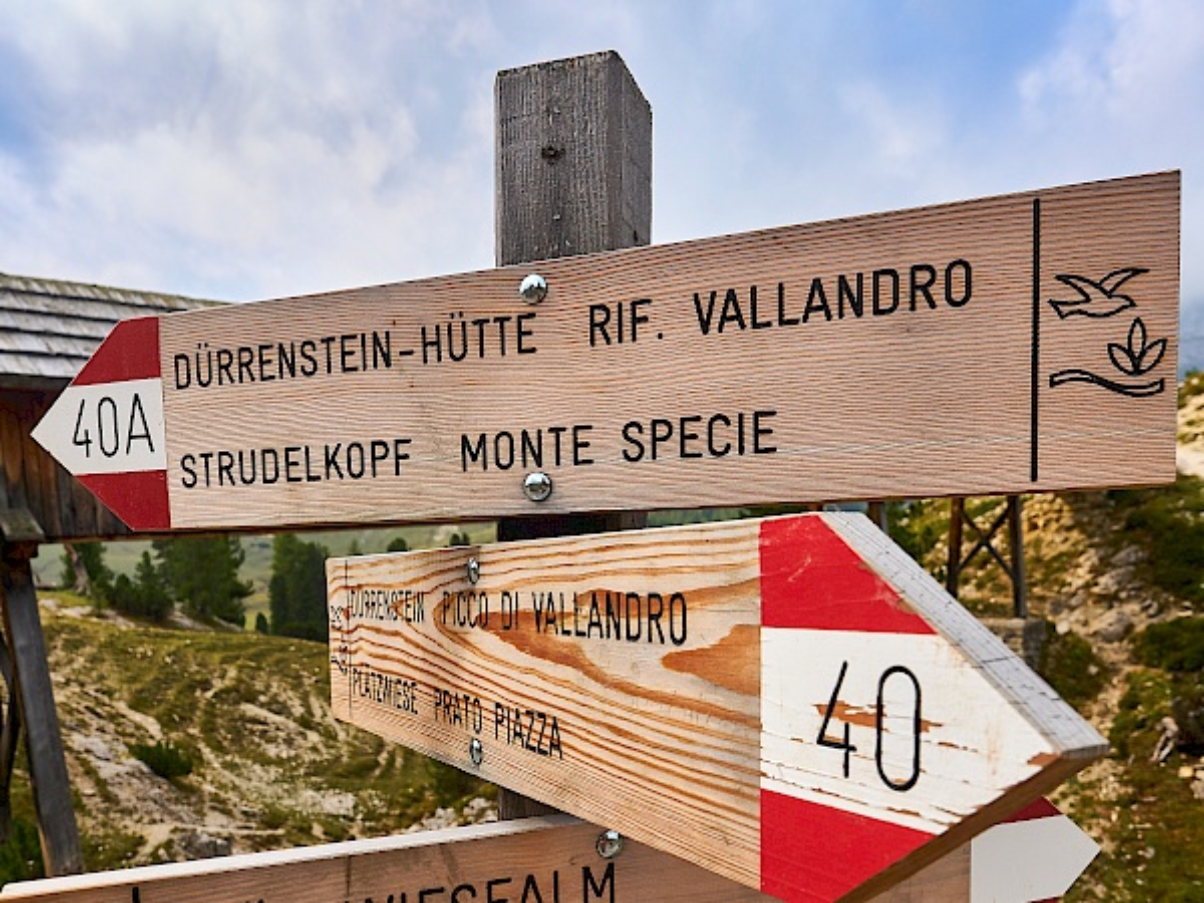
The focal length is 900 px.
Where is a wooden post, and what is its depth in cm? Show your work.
Pixel: (568, 213)
Endpoints: (538, 809), (574, 57)
Span in the image = √((574 - 538)² + (809 - 57)²) = 753 px
Actual span ≈ 50.4 cm
Depth = focal length × actual span / span in the image = 900 × 50.4 / 753 = 60.2 cm
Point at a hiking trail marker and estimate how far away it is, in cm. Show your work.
Pixel: (661, 374)
Endpoints: (43, 438), (1174, 326)
Span in the image = √((1174 - 43)² + (438 - 326)²) = 1137 px
Actual span ≈ 63.0 cm
Depth = focal length × actual span / span in the image = 900 × 63.0 / 1137 = 49.9 cm
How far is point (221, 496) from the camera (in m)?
0.61
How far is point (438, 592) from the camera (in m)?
0.59
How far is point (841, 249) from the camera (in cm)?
46.9
